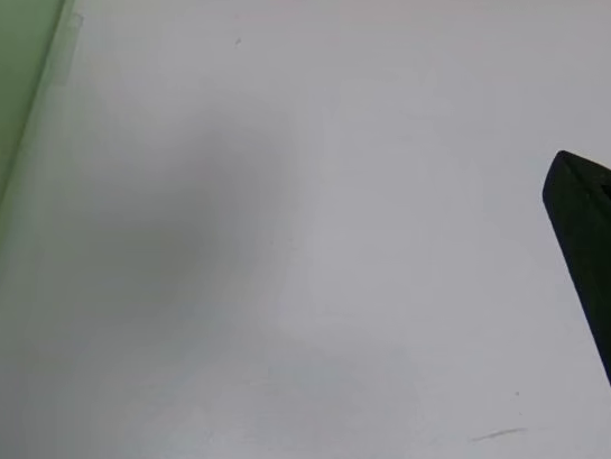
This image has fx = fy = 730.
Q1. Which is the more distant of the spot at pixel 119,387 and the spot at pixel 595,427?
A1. The spot at pixel 595,427.

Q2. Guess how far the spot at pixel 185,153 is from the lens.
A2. 28.1 cm.

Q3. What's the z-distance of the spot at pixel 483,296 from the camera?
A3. 29.9 cm.

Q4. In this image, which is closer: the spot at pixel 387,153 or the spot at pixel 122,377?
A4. The spot at pixel 122,377.

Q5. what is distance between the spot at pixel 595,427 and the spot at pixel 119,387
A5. 18.3 cm.

